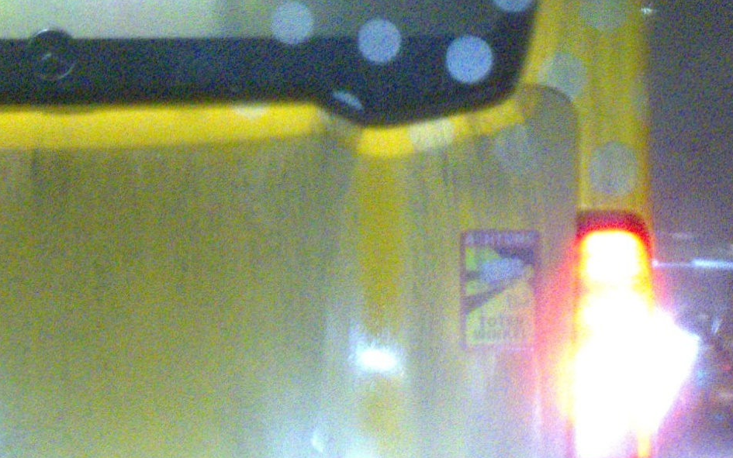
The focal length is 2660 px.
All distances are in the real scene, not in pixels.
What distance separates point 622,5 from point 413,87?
0.46m

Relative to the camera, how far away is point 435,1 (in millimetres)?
5454

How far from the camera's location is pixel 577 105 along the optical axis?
543 cm

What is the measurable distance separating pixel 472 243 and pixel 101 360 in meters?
0.79

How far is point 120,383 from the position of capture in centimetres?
534

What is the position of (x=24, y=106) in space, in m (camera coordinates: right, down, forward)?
(-0.69, -0.25, 5.35)

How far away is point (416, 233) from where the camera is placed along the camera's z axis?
5416 mm

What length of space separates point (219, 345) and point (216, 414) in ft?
0.45

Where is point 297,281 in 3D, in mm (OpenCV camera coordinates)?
(-140, 107, 5401)

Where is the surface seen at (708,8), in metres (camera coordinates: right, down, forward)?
(0.69, -0.44, 5.42)

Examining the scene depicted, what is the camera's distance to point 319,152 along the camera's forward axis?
5.38 m

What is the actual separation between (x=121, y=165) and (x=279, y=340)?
477 mm

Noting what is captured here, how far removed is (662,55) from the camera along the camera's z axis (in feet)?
17.8

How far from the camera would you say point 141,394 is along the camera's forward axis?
211 inches

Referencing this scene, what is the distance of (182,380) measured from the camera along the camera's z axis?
538 centimetres

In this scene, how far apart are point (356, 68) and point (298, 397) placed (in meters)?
0.67

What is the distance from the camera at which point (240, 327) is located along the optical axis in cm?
535

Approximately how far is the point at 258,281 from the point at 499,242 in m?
0.49
